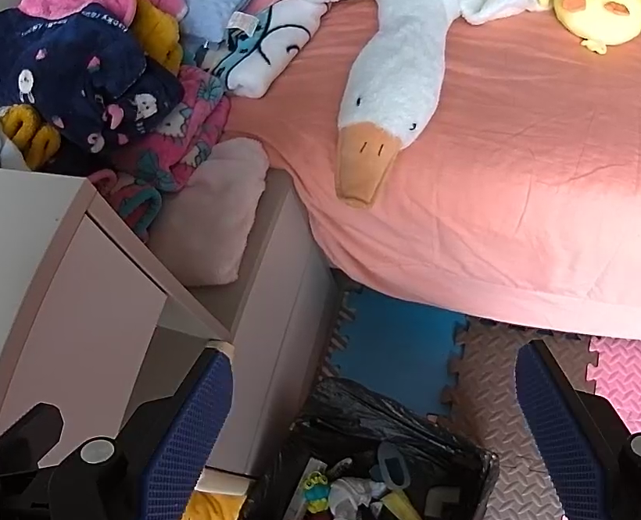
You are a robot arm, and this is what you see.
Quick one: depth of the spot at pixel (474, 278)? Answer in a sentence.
The distance from the camera to the spot at pixel (474, 278) is 31.8 in.
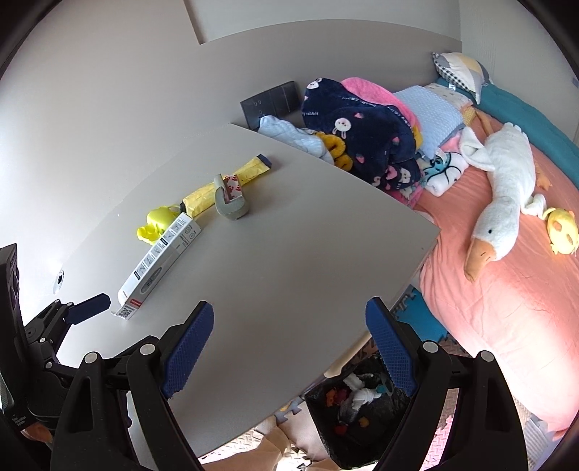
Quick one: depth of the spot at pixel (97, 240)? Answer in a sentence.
The distance from the camera to the spot at pixel (97, 240) is 13.4 in.
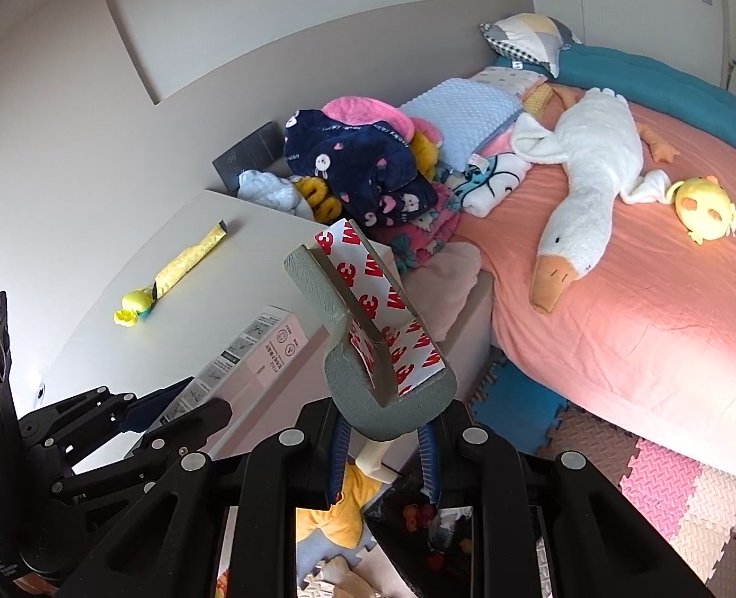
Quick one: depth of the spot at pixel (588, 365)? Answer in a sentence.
The distance from the camera to the spot at pixel (588, 365) is 24.2 in.
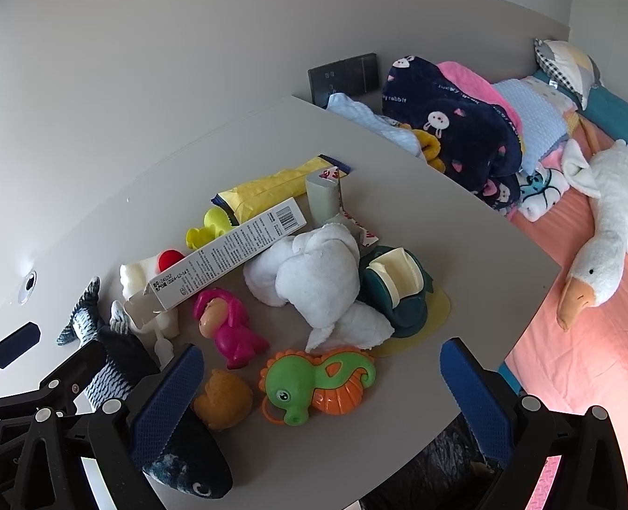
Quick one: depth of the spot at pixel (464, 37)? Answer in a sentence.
The distance from the camera to the spot at pixel (464, 37) is 22.9 in.
